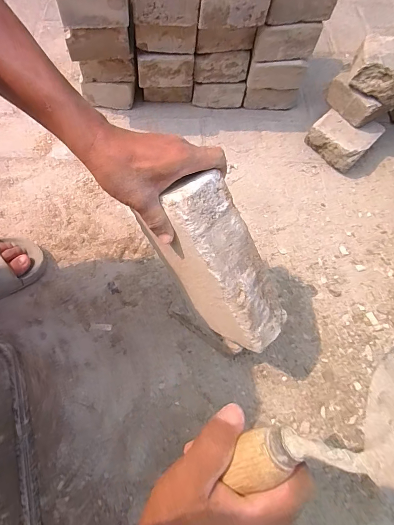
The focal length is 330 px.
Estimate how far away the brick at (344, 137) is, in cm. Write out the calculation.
Edges: (378, 122), (335, 170)
Actual span ≈ 12.8 cm
Span in the image = √((378 − 335)² + (170 − 122)²) = 64 px
Distance = focal length × actual span / span in the image = 330 × 12.8 / 64 = 66.0 cm
